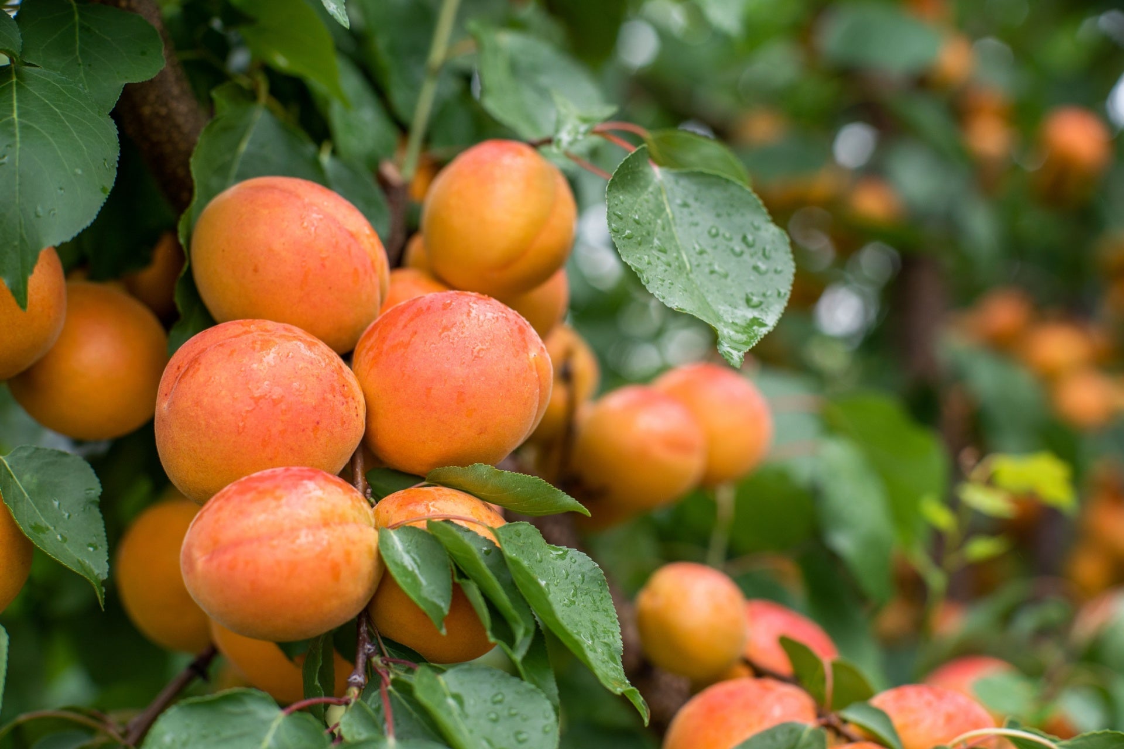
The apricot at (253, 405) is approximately 0.046 m in width.
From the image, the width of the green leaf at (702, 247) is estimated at 0.036 m.
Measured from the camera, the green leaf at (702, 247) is 0.344 m away.
